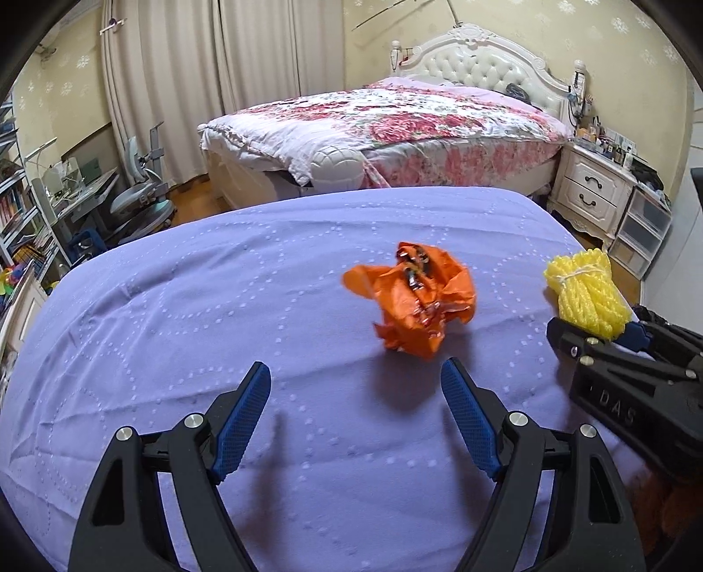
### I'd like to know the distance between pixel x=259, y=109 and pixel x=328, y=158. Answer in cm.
119.1 centimetres

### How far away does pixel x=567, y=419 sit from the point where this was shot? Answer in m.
0.104 metres

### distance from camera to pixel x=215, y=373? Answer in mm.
141 millimetres

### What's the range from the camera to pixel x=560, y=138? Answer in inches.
37.3 inches

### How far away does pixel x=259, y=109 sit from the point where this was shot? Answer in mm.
1142 millimetres

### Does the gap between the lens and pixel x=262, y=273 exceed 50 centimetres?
No

